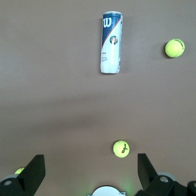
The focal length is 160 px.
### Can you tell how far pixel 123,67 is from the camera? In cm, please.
Its depth is about 64.4 cm.

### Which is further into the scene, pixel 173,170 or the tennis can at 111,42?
I'd go with pixel 173,170.

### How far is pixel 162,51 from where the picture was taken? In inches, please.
The depth is 24.5 in.

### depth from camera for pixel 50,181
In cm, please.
75.8 cm from the camera.

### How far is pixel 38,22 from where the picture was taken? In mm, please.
It's about 628 mm away.

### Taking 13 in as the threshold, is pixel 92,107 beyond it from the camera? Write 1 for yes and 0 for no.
1

